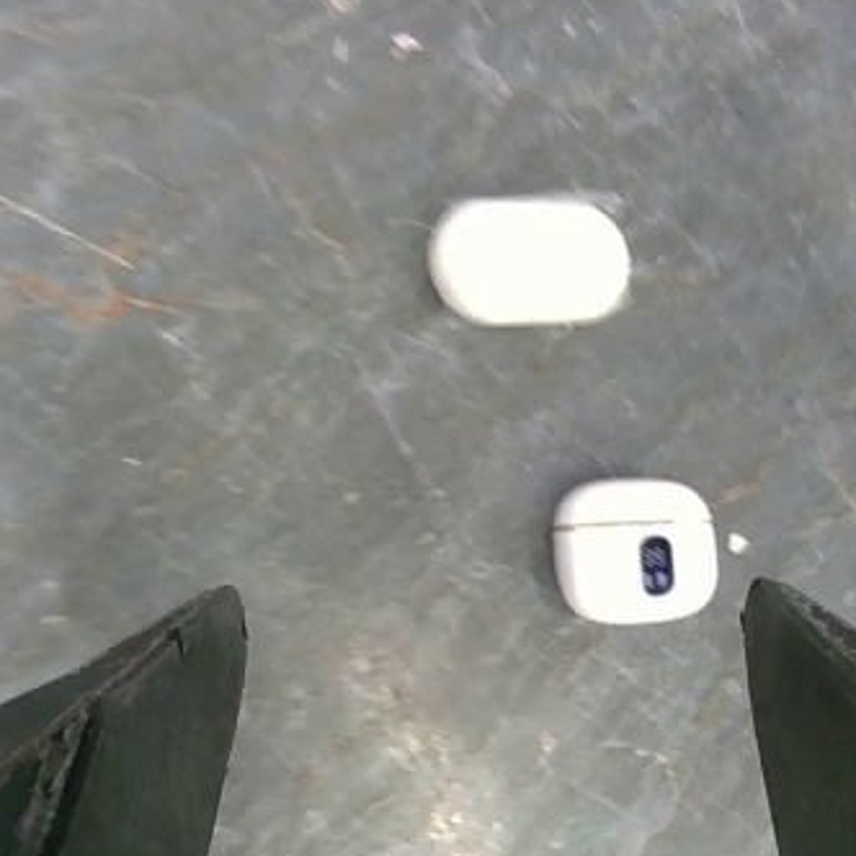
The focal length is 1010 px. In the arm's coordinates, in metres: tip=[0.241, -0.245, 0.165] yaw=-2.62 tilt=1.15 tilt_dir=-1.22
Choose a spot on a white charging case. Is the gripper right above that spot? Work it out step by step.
White charging case: at (632, 535)
Where the gripper would land: (306, 672)
Gap right in the picture ≈ 0.093 m
Gap up in the picture ≈ 0.042 m
Picture right, in the arm's axes = (cos(yaw), sin(yaw)) = (cos(-2.62), sin(-2.62)) = (-0.867, -0.498)
Picture up, in the arm's axes = (-sin(yaw), cos(yaw)) = (0.498, -0.867)
Move = gap right * picture right + gap up * picture up = 0.093 * (-0.867, -0.498) + 0.042 * (0.498, -0.867) = (-0.060, -0.083) m
Goal = tip + move = (0.241, -0.245) + (-0.060, -0.083) = (0.181, -0.328) m
Length of the move = sqrt((-0.060)^2 + (-0.083)^2) = 0.102 m
Lined up (within 0.02 m)? 0.102 >= 0.02, so no
